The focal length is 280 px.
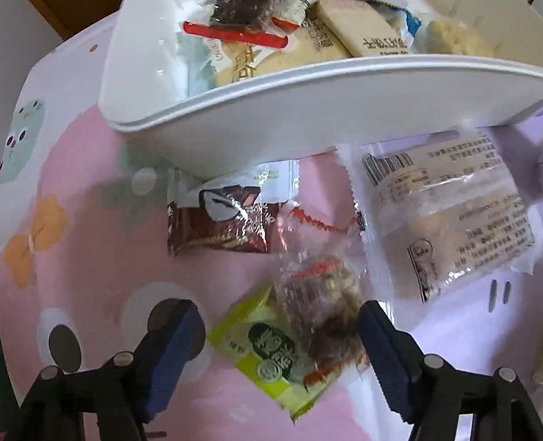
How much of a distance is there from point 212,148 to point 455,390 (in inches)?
5.23

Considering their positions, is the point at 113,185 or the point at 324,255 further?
the point at 113,185

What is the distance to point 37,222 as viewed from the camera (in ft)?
0.62

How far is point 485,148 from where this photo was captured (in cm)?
12.0

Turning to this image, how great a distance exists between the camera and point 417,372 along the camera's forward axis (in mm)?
61

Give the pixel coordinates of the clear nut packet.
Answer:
(323, 302)

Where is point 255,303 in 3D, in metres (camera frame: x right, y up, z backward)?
(-0.008, -0.043, -0.139)

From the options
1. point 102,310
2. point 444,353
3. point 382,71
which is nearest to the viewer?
point 382,71

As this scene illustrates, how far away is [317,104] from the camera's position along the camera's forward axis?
0.11 m

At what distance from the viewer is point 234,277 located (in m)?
0.16

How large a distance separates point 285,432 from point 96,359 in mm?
145

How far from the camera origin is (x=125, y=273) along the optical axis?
0.17 m

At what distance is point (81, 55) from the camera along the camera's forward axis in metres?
0.23

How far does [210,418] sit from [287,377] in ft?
0.23

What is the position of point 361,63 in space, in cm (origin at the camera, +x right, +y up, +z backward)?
(3.3, 5.8, -8.7)

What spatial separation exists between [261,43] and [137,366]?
0.18 metres

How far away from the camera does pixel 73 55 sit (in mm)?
238

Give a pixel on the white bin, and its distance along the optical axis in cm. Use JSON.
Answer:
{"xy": [320, 100], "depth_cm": 10.6}

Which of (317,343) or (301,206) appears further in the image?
(301,206)
